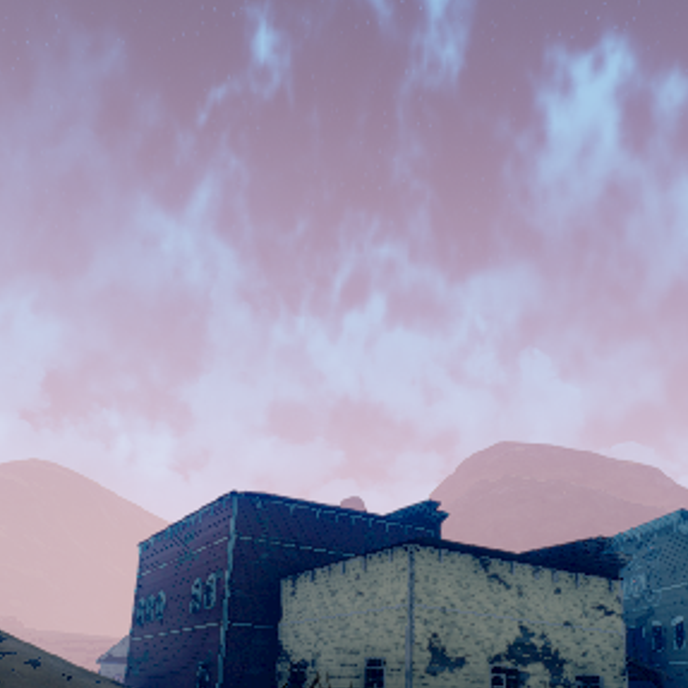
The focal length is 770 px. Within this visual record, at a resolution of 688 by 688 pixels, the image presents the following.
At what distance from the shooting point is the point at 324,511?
37.6 metres

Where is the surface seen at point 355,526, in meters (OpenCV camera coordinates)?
(0.56, 9.63, 38.20)

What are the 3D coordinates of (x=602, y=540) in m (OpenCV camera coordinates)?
(10.49, 8.33, 31.09)

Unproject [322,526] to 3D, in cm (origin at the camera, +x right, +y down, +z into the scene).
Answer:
(-112, 939, 3720)

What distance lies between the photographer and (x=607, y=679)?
27834 millimetres

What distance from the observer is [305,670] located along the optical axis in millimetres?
29476

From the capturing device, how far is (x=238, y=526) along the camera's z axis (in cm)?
3495

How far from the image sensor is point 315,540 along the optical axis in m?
36.7

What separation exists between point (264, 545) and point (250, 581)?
1.89 metres

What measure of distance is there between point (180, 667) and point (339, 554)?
9.84 metres

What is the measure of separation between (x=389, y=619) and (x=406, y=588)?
1.40m

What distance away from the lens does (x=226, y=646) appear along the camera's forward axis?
1274 inches

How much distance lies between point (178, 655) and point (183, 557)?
532 cm

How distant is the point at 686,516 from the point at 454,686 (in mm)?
22518

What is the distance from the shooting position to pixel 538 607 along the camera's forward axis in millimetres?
27469

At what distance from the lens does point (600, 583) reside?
29.5m

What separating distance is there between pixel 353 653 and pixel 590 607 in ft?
30.7

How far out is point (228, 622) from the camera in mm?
32810
